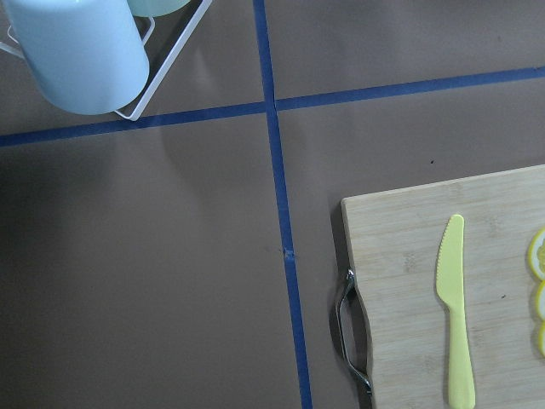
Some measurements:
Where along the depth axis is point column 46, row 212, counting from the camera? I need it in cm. 35.7 cm from the camera.
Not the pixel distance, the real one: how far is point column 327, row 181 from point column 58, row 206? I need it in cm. It comes to 24.3 cm.
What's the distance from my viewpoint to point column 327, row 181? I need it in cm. Looks like 35.4 cm.
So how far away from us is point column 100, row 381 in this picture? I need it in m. Close to 0.363 m.
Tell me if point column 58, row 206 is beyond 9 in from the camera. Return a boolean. True
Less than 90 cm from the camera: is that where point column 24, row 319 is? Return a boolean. True
